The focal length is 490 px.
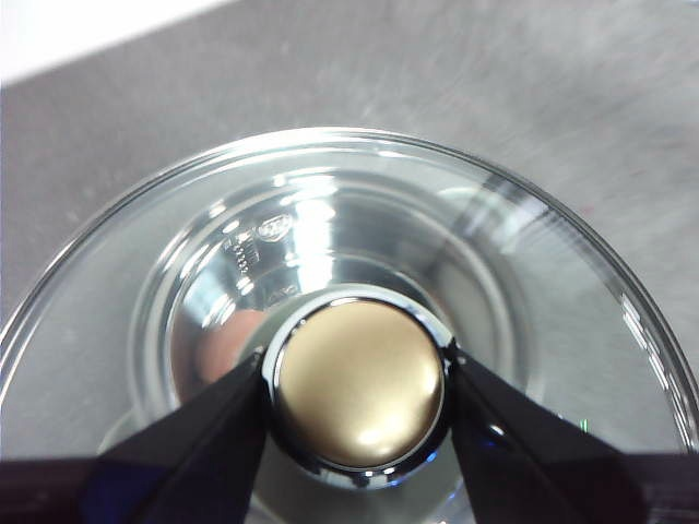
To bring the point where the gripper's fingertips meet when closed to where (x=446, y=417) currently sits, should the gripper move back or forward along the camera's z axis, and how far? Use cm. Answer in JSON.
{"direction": "back", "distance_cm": 2.2}

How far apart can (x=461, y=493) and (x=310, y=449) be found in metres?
0.051

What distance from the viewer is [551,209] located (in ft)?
0.599

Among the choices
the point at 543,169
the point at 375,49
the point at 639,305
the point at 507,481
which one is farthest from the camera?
the point at 375,49

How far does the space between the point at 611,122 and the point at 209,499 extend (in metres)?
0.657

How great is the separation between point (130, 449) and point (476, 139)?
559 millimetres

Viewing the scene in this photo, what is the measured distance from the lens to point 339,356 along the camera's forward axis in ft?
0.352

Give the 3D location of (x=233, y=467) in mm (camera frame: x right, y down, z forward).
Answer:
(-24, 40, 97)

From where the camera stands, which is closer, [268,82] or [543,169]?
[543,169]

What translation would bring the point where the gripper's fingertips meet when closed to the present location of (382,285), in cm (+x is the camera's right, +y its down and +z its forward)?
(1.0, -1.8, 6.2)

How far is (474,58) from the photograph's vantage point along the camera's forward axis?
2.153 ft

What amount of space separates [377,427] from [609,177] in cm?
55.6

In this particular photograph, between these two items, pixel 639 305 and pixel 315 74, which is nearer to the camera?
pixel 639 305

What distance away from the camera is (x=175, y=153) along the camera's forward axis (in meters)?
0.538

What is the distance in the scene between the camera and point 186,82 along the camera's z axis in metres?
0.596

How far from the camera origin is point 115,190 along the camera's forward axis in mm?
508

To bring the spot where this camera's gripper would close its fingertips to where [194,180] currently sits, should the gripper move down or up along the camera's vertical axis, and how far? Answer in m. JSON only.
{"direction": "up", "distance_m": 0.057}

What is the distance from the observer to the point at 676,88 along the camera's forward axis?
650 millimetres

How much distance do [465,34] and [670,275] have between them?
0.407 metres

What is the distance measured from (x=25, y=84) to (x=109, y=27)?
118 millimetres

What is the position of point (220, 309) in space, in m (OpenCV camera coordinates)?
(-0.051, 0.018, 0.185)

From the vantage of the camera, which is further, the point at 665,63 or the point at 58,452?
the point at 665,63

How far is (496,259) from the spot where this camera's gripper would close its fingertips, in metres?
0.082

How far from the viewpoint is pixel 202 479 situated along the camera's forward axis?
0.083 m

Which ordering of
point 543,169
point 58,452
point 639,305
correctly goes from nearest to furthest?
point 639,305
point 58,452
point 543,169

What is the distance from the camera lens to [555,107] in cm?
61.7

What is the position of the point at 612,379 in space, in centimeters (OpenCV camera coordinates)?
(21.4, 9.8, 41.9)
